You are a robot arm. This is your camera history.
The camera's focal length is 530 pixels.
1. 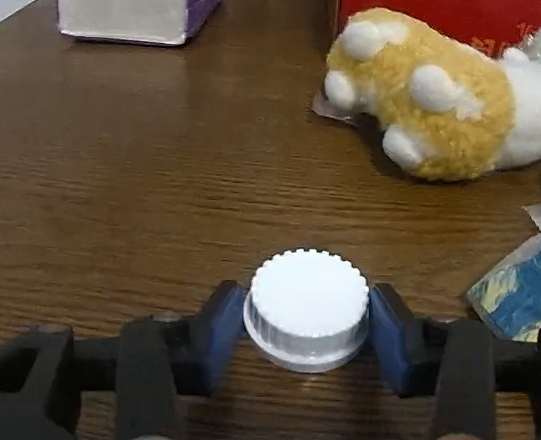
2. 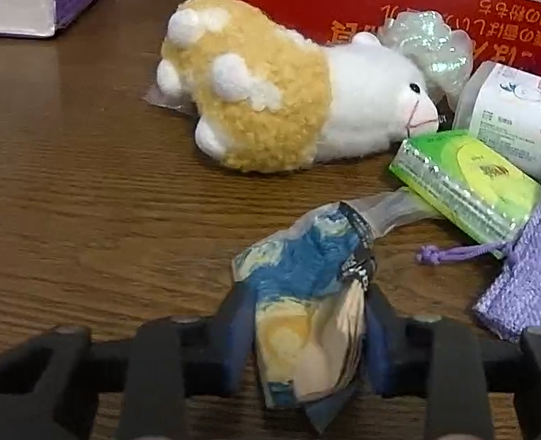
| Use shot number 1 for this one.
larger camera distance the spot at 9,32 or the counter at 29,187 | The spot at 9,32. |
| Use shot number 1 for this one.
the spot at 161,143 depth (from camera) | 252 millimeters. |
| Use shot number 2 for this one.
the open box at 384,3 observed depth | 295 millimeters. |
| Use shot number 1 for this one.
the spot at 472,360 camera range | 85 millimeters. |
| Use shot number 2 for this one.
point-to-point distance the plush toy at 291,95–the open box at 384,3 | 137 millimeters. |
